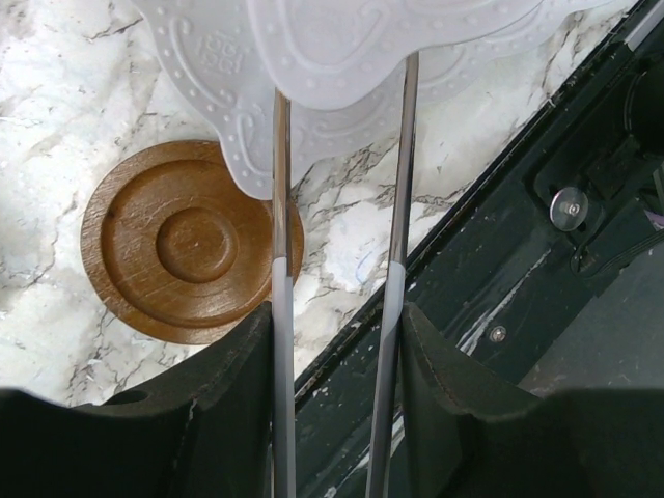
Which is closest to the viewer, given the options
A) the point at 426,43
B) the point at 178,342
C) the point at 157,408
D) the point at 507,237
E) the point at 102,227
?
the point at 157,408

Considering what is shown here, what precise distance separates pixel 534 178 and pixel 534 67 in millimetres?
67

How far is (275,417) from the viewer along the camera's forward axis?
0.121 m

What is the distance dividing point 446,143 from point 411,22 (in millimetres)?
172

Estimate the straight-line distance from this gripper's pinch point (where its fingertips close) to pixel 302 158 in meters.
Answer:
0.107

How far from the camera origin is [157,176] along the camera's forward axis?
227mm

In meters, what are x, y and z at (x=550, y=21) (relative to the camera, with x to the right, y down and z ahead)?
(0.122, -0.128, 0.244)

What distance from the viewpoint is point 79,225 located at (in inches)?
9.17

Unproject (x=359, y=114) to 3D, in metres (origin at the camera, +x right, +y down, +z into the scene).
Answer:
(0.015, -0.070, 0.235)

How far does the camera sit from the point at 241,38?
22.1cm

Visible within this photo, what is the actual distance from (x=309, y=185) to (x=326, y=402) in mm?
141

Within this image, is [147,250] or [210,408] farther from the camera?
[147,250]

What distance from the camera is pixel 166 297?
0.795ft

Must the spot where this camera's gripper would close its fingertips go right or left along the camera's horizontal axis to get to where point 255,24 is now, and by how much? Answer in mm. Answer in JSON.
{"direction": "left", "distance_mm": 18}

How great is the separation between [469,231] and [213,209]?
0.516 feet

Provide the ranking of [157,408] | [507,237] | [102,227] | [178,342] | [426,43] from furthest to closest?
[507,237]
[178,342]
[102,227]
[426,43]
[157,408]

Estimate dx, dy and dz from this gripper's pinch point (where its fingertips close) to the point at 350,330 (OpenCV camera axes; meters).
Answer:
(0.009, 0.031, 0.134)

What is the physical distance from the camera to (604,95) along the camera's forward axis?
10.89 inches

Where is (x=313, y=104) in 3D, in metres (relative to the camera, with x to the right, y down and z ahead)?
(-0.004, -0.030, 0.095)

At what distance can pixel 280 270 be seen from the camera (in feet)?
0.448

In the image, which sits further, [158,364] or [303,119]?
[158,364]

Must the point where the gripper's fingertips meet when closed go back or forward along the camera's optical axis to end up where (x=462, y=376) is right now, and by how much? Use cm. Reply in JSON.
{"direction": "back", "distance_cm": 6.5}

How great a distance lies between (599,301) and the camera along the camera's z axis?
1.055 ft

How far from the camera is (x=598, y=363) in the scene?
1.108 feet

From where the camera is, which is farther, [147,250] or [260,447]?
[147,250]

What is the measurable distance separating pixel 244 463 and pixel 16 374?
21.5 cm
